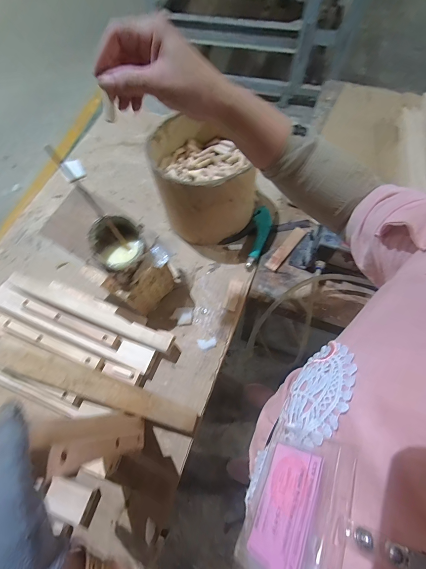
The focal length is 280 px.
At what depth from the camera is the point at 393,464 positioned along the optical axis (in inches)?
6.71

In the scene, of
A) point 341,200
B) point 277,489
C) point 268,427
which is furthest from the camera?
point 268,427

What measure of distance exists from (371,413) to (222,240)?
491 mm

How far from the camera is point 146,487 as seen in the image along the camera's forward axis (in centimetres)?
46.5

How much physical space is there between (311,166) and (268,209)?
0.373 m

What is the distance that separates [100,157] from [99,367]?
0.587 metres

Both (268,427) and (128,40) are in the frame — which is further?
(268,427)

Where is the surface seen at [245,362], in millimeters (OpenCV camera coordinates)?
(157, 378, 1338)

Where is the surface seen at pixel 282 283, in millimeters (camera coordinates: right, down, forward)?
(151, -2, 594)

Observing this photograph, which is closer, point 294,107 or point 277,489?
point 277,489

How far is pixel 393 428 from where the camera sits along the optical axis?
180 millimetres

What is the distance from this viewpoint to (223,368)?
1.330m

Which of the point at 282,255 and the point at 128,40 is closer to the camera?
the point at 128,40

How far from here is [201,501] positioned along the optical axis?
3.645 ft

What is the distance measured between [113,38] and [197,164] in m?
0.360

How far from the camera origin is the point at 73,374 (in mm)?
469

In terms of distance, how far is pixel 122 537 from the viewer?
43.7 cm

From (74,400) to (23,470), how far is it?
35.1 centimetres

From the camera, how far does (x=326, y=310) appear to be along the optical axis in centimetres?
57.0

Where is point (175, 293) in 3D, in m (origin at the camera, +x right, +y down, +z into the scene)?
(-0.081, 0.019, 0.599)

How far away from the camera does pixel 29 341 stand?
0.531 m

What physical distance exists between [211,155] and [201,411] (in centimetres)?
52.9

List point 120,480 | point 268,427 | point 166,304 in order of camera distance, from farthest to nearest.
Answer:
point 166,304
point 120,480
point 268,427
